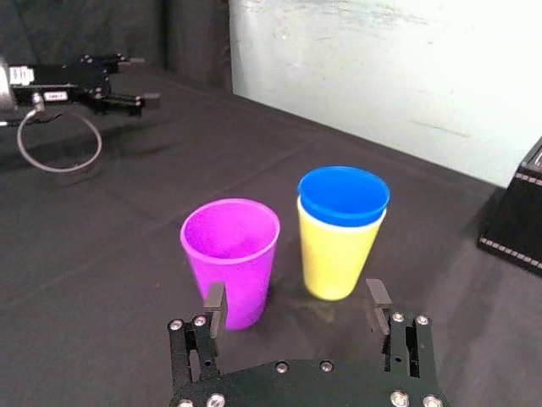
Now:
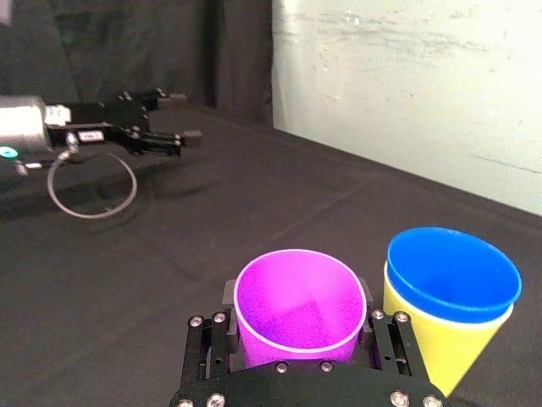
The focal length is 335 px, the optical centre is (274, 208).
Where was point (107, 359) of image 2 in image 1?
[84, 280]
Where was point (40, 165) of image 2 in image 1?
[8, 124]
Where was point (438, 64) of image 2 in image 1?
[384, 34]
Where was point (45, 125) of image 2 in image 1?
[10, 85]
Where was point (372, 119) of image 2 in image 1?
[327, 86]
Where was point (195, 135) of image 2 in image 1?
[154, 97]
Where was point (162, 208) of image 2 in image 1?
[126, 164]
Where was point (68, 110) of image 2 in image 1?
[31, 71]
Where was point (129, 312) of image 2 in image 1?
[100, 247]
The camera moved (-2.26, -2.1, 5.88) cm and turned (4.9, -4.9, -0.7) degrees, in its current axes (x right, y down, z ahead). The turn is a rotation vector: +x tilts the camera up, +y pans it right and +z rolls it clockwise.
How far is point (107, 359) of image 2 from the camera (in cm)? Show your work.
Match in image 1: (84, 280)
Lens distortion: small
With the camera's turn undone = (84, 280) rotated by (-4.9, 4.9, 0.7) degrees = (116, 305)
Disparity in y = 305 - 359 = -54 px
Pixels from centre = 305 - 208 = 97 px
Depth = (focal length * move down - pixels from centre * move ahead) / disparity = (335 * (-2.1) - 97 * 5.88) / (-54) = (-703.5 - 570.36) / (-54) = -1273.86 / (-54) = 23.6 cm
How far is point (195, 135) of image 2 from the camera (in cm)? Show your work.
Match in image 1: (154, 97)
Lens distortion: small
With the camera's turn undone = (154, 97) rotated by (-4.9, 4.9, 0.7) degrees = (189, 129)
Disparity in x = 189 - 195 = -6 px, too small to triangulate
Depth by eye ≈ 36.3 cm
